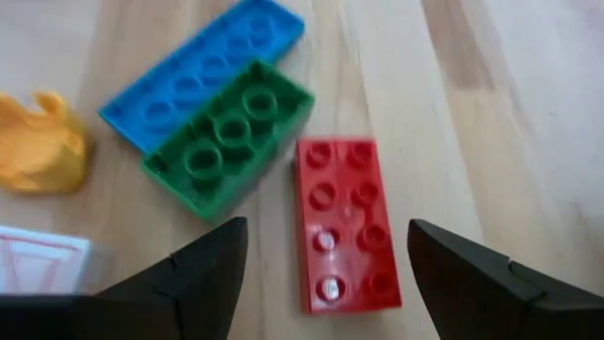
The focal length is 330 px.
Input: How far do you reckon the surface at column 165, row 23 is from the red block at pixel column 347, row 221, in meters?
Output: 0.134 m
Input: At what distance from the camera does the surface at column 526, row 247 appear, in meters?
Output: 0.144 m
Input: I need to know: is the red block at pixel column 347, row 221 over 0.2 m from the camera? (yes/no)
Output: no
